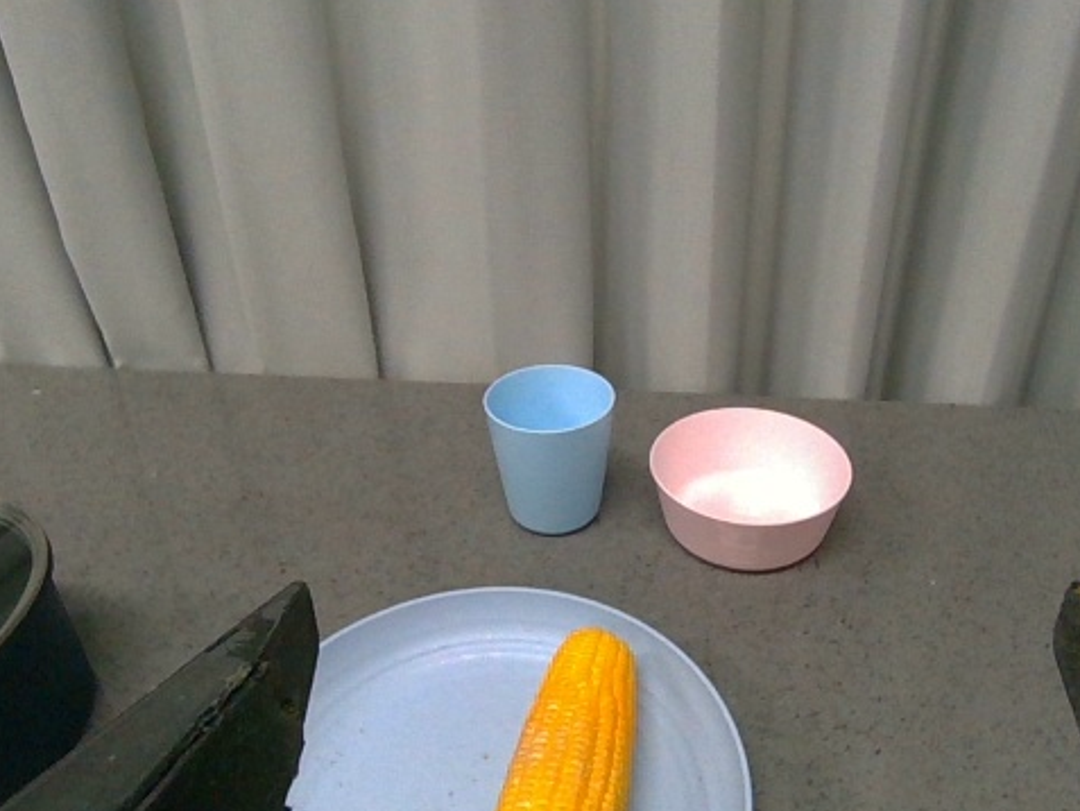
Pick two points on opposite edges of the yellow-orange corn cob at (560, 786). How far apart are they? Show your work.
Actual size: about 4.8 cm
Edge pixels: (509, 778), (627, 798)
Size in the image = sqrt((627 - 509)^2 + (798 - 778)^2) = 120 px
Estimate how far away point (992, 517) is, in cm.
56.2
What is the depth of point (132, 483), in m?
0.609
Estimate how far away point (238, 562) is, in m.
0.536
